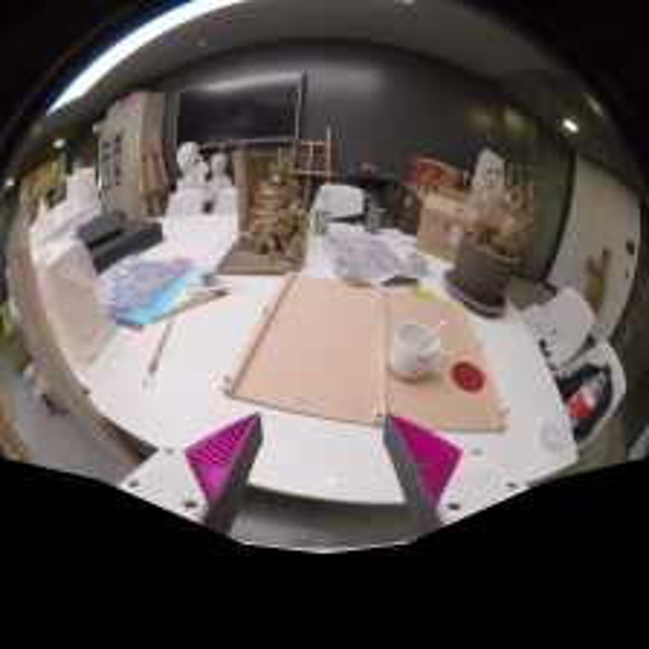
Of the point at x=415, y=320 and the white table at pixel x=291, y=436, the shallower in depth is the white table at pixel x=291, y=436.
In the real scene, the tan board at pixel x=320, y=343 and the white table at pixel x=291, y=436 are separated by 22.6 cm, point to point.
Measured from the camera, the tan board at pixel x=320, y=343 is 55.4 cm away.
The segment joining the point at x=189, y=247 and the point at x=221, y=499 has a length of 107.5 cm.
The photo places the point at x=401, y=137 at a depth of 198.4 cm.
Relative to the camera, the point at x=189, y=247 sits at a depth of 92.1 cm.
